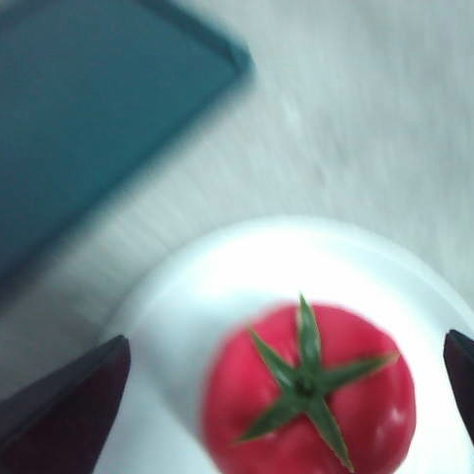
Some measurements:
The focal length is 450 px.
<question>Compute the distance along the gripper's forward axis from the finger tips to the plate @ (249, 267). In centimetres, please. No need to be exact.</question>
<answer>That'd be 11 centimetres.</answer>
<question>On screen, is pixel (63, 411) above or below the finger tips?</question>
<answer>Pixel (63, 411) appears below the finger tips in the image.</answer>
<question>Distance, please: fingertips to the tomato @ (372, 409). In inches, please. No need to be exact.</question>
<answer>approx 2 inches</answer>
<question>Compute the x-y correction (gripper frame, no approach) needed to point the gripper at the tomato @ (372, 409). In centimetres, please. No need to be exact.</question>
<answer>You'd move 3 centimetres to the right and 3 centimetres down.</answer>
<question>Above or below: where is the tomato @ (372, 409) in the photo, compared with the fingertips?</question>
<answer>The tomato @ (372, 409) appears below the fingertips in the photo.</answer>
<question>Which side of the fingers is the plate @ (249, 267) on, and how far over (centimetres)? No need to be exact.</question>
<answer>Maybe 2 centimetres to the left.</answer>
